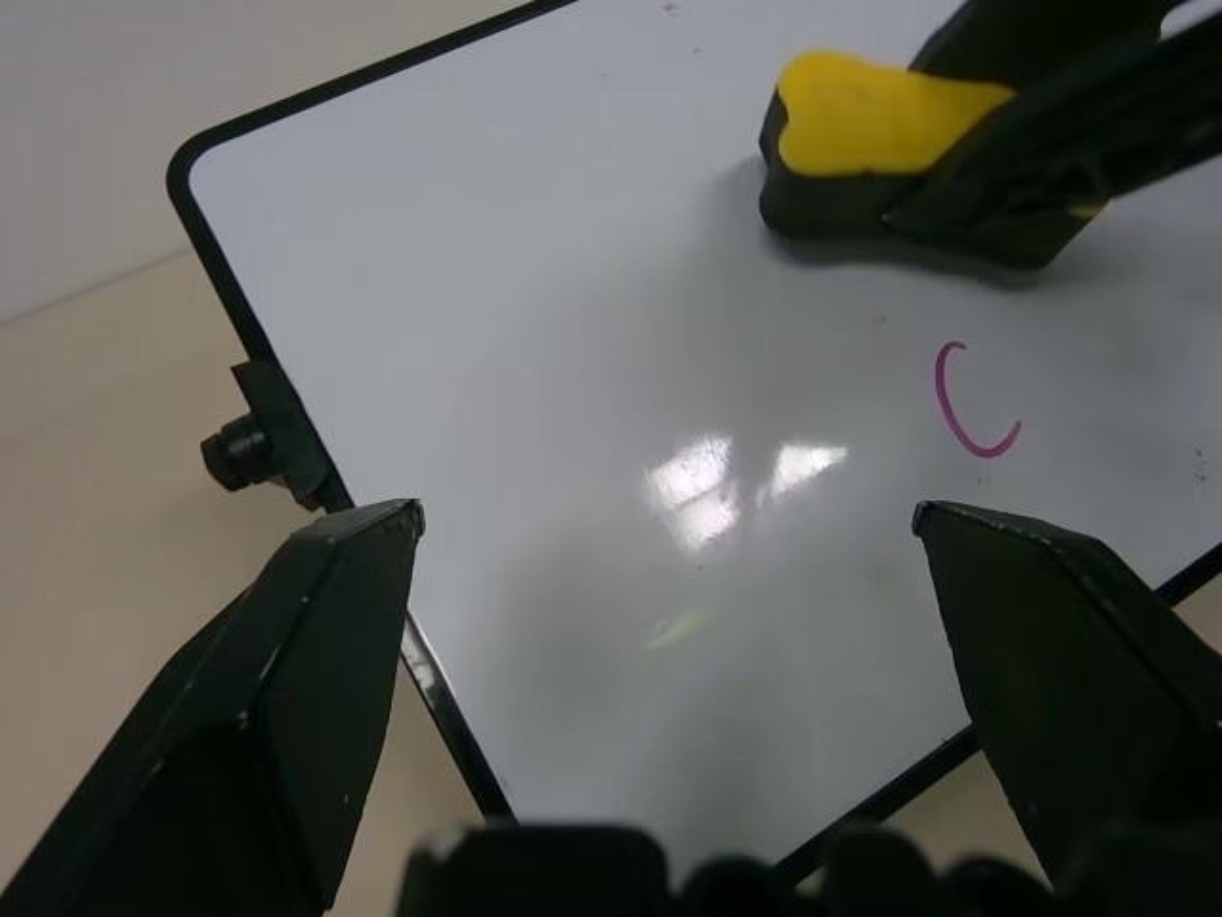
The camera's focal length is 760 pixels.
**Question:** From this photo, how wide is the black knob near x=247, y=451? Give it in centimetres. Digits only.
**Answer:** 1.3

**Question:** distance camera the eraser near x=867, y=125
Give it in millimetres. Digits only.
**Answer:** 150

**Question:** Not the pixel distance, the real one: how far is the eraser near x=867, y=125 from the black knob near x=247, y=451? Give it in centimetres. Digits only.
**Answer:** 14.0

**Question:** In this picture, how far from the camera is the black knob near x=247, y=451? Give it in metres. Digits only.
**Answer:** 0.149

